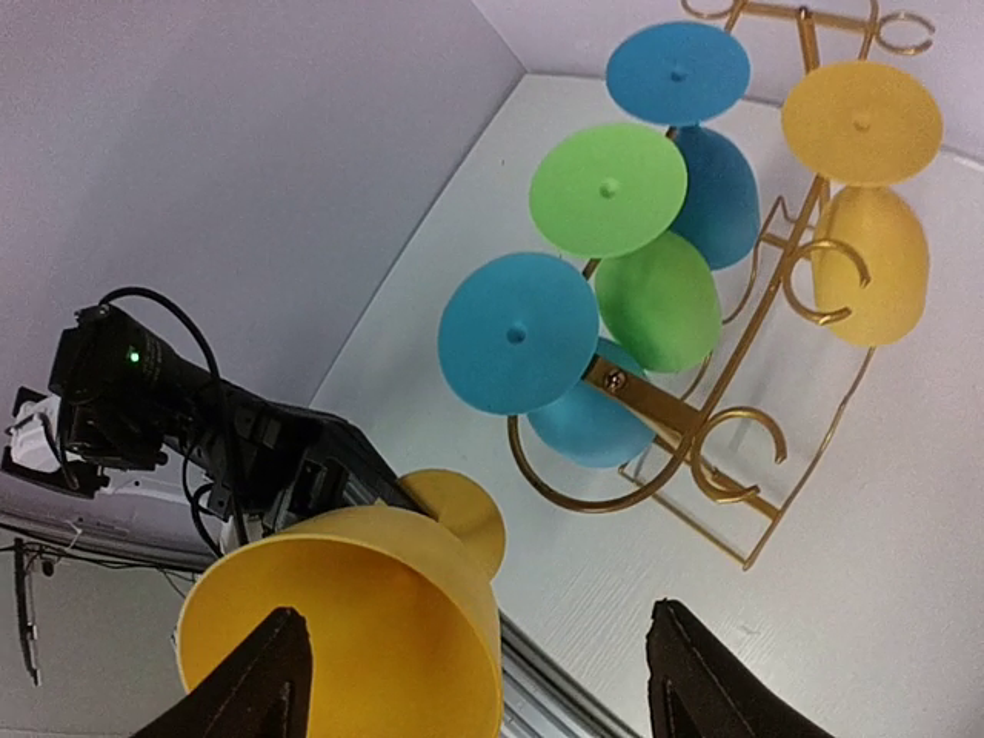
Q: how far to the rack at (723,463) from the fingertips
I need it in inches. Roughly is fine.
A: 18
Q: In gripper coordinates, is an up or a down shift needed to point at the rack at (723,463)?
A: down
